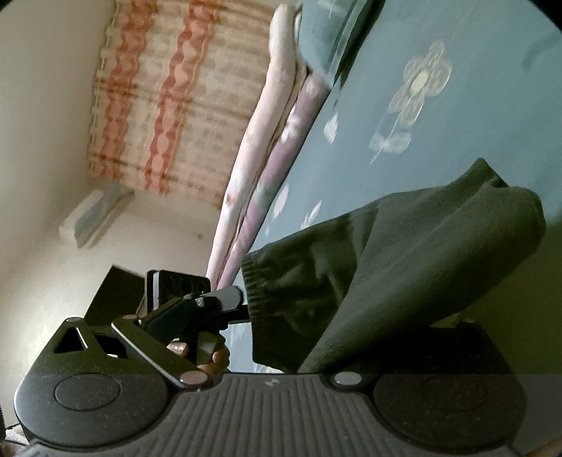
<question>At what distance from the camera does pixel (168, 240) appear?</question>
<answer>~2.81 m</answer>
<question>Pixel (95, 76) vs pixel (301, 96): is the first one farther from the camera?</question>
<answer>Yep</answer>
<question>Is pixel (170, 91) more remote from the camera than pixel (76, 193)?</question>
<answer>Nope</answer>
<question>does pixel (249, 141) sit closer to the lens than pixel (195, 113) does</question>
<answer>Yep</answer>
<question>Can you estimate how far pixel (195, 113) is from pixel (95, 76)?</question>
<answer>~1.33 m</answer>
